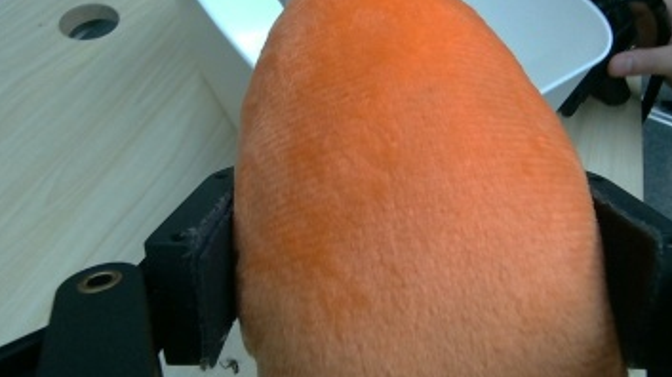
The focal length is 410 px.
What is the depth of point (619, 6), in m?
0.298
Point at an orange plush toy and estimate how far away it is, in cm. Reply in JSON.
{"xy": [423, 286], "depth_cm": 5.9}
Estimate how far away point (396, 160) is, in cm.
6.5
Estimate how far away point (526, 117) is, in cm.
7.2
